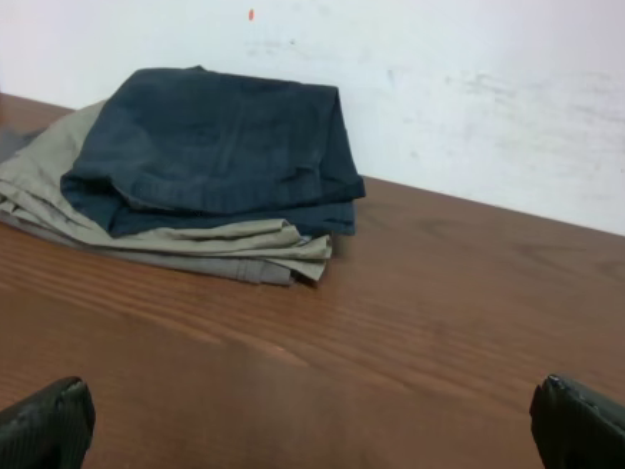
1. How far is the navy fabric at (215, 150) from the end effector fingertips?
Around 363 mm, I'd say.
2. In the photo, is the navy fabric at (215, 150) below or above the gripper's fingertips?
The navy fabric at (215, 150) appears above the gripper's fingertips in the photo.
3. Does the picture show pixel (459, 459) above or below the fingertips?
In the picture, pixel (459, 459) is below the fingertips.
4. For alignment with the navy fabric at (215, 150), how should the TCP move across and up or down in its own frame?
Move 92 mm to the left and 45 mm down.
